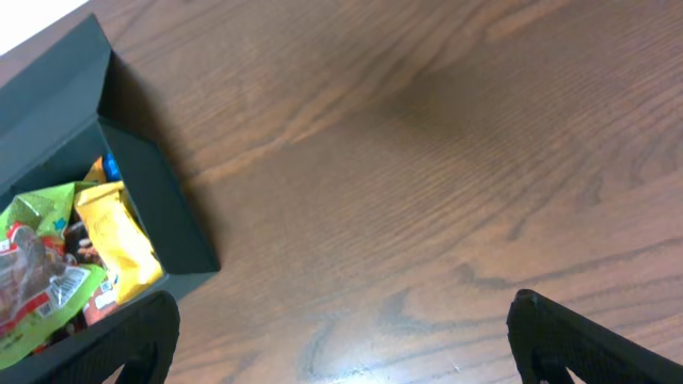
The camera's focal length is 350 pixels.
Spatially speaking, is the gripper on the right-hand side of the packet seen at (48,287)?
1: Yes
2: No
1
In the camera image, which side of the yellow wrapper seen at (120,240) is the hand on: right or left?
1: right
2: left
1
